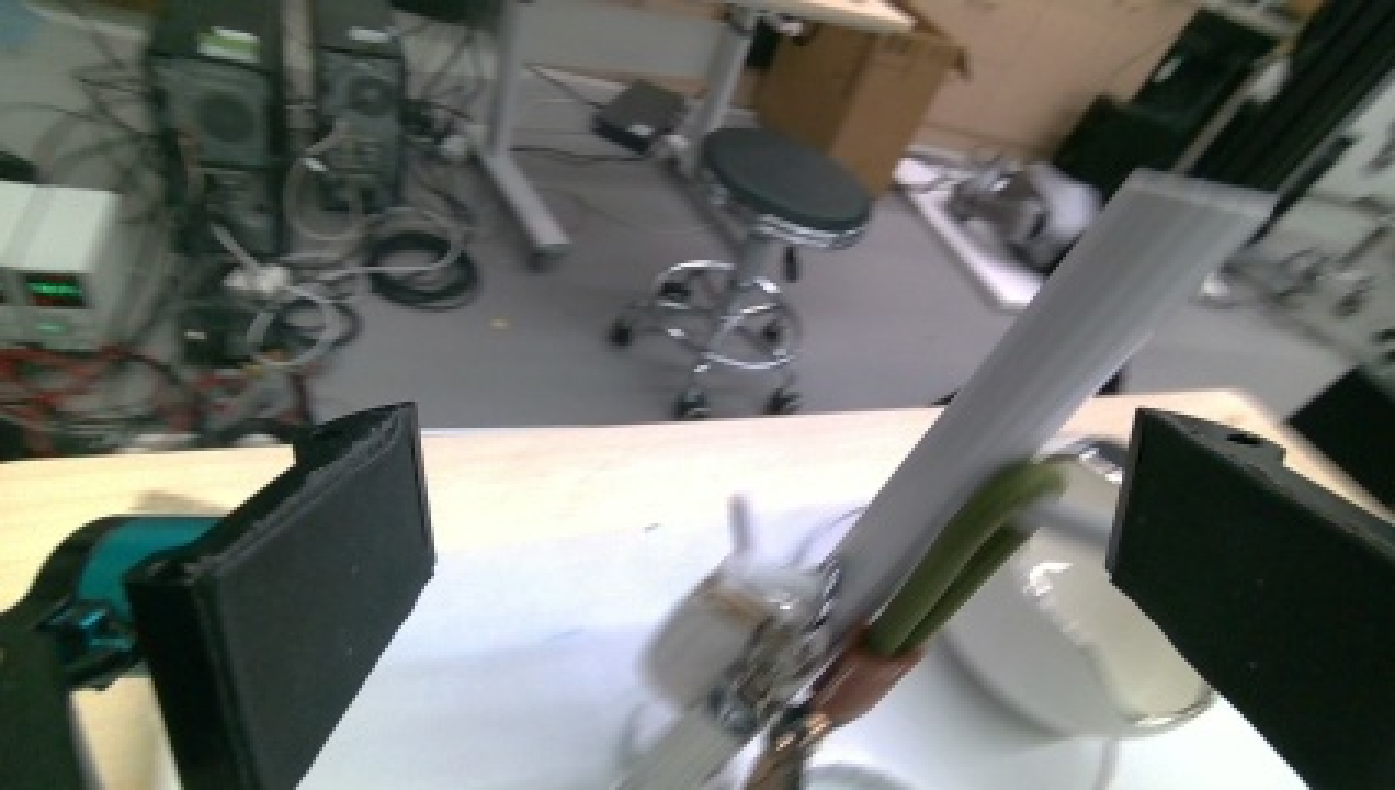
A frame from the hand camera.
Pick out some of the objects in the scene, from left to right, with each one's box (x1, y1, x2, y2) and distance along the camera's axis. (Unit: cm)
1. white power supply: [0, 188, 148, 352], 97.1 cm
2. black cable: [46, 135, 145, 181], 140.9 cm
3. black speaker: [145, 0, 286, 257], 107.8 cm
4. black cable: [270, 300, 362, 349], 125.4 cm
5. black speaker: [313, 0, 405, 211], 127.9 cm
6. black cable: [365, 230, 480, 309], 141.1 cm
7. black cable: [408, 145, 477, 227], 167.0 cm
8. black stool: [612, 128, 872, 418], 112.2 cm
9. cardboard box: [757, 3, 964, 194], 207.0 cm
10. black speaker: [1053, 99, 1188, 201], 283.6 cm
11. black speaker: [1132, 10, 1277, 135], 294.3 cm

